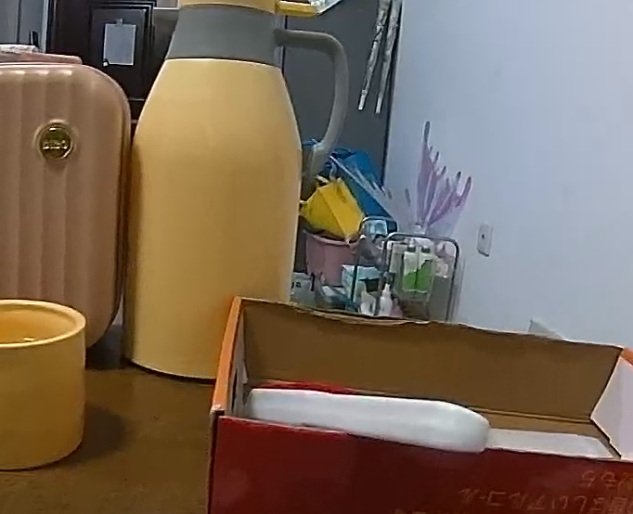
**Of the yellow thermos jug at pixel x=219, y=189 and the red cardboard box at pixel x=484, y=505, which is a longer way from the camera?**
the yellow thermos jug

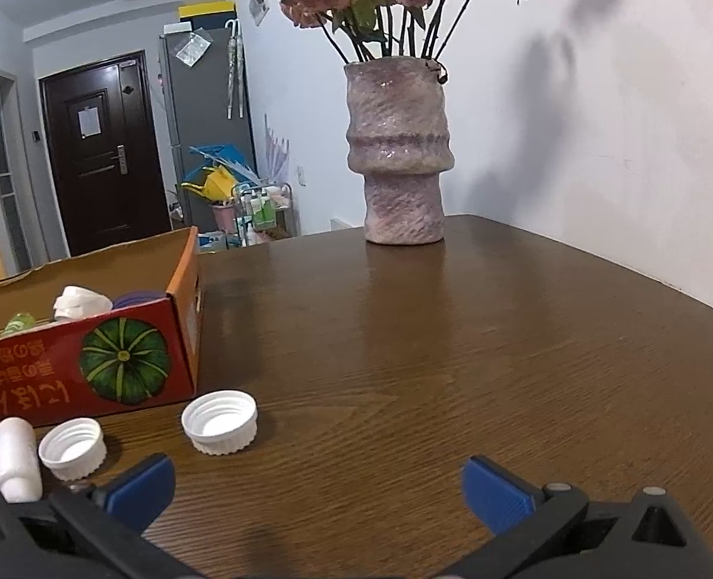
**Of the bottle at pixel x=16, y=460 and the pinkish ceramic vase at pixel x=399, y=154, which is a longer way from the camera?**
the pinkish ceramic vase

